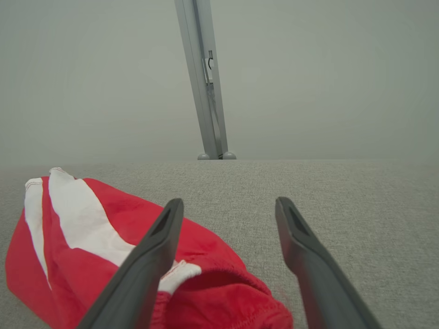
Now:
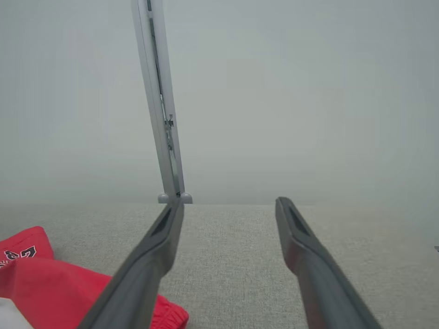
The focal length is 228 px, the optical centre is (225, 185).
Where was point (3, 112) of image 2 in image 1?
[31, 69]
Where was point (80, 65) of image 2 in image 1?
out of view
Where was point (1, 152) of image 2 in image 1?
[36, 115]
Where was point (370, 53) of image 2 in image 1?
out of view
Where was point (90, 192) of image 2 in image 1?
[126, 156]
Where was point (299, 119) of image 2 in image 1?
[384, 46]
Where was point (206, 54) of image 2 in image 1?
out of view
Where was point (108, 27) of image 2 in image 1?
out of view
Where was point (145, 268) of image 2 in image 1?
on the gripper
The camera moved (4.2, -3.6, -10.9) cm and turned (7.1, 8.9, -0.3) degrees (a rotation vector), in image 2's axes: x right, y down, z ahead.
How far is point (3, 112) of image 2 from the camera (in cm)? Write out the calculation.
Same point in image 1: (31, 69)
Lens distortion: too large to triangulate
Depth by eye ~ 69.2 cm
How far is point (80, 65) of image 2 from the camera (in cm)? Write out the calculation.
Same point in image 1: out of view, so can't triangulate
Depth by eye ~ 61.4 cm
